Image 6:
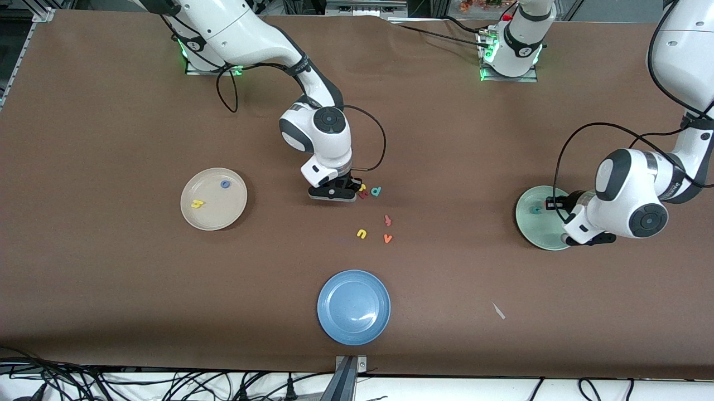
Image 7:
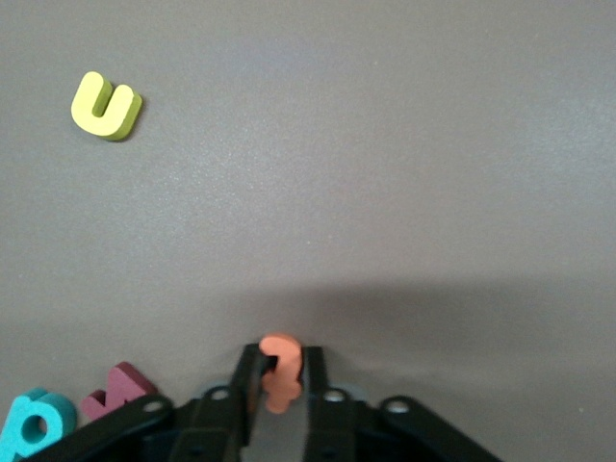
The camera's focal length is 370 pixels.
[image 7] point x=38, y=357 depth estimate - 6.4 inches
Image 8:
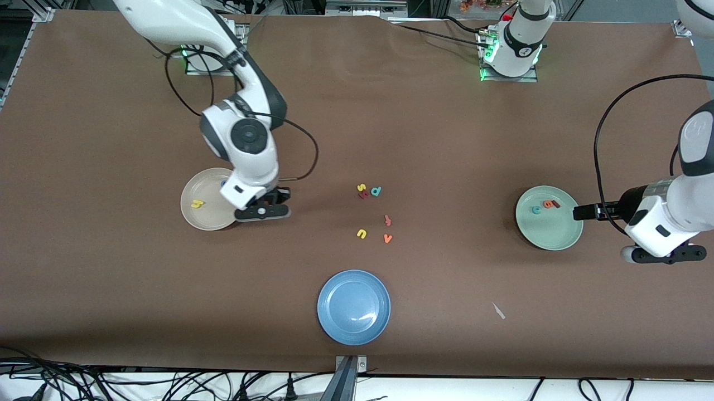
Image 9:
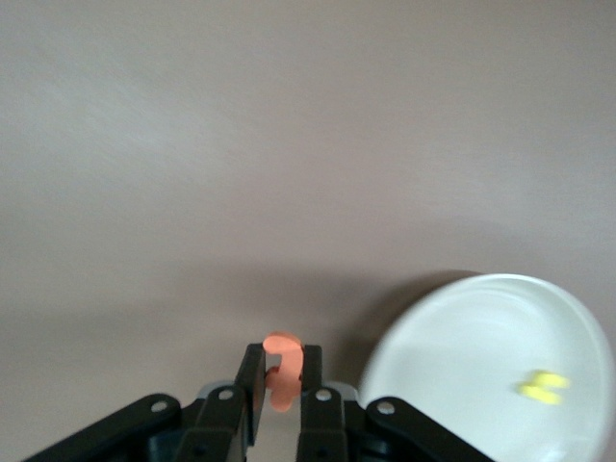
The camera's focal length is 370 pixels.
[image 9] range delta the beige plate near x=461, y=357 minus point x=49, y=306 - 1.8 inches
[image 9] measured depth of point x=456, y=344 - 11.0 inches
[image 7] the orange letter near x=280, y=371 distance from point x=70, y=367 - 3.7 inches
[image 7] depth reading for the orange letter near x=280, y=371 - 5.8 inches
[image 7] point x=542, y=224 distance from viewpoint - 6.2 inches
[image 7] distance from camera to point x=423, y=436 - 3.8 inches
